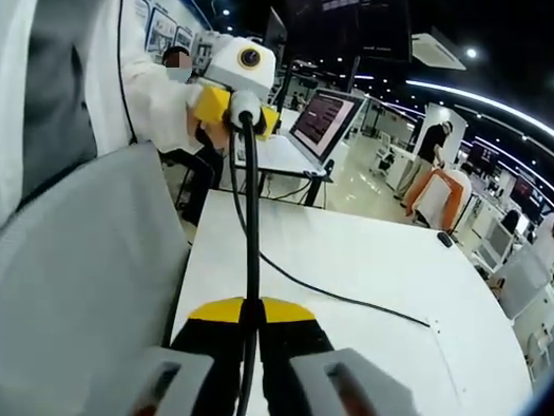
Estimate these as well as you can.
> Depth of pixel (104, 261) from the viewer? I need it in mm.
218
> Depth of pixel (213, 354) from the viewer? I need it in mm.
61
> Depth of pixel (311, 237) from the viewer? I need it in mm.
604
> Depth of pixel (394, 142) from the viewer? I need it in mm.
4788
> Depth of pixel (70, 239) from the viewer? I need it in mm.
164
> Depth of pixel (115, 273) from the viewer? I need it in mm.
234
> What is the true 3D distance from pixel (311, 237) to pixel (213, 354)? I need it in mm.
557
> So how far is pixel (104, 261) from pixel (115, 273)? I need it in mm.
27
